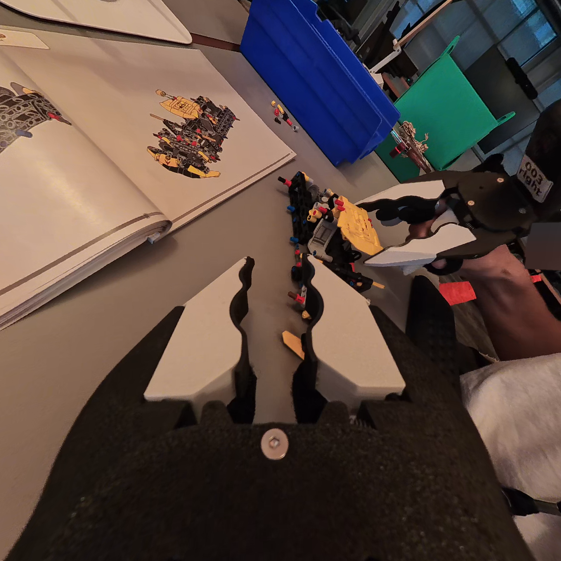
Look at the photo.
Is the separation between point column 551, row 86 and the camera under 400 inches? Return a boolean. True
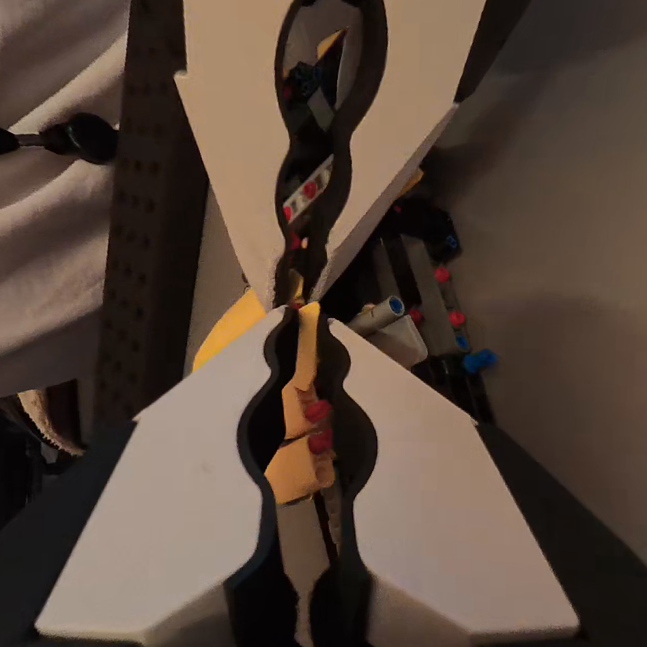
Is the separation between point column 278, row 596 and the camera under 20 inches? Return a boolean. True
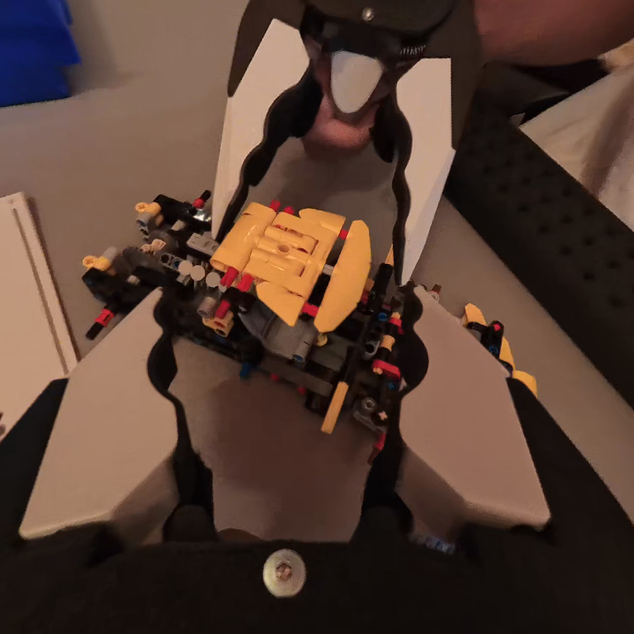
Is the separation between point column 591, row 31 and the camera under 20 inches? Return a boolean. True
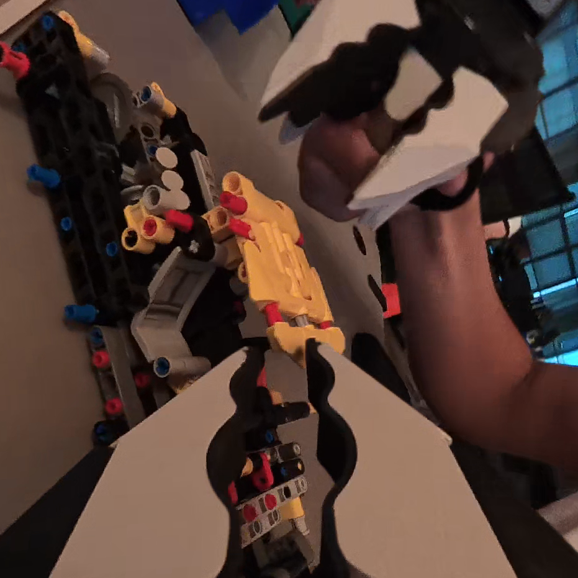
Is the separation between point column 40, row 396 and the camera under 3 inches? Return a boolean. False
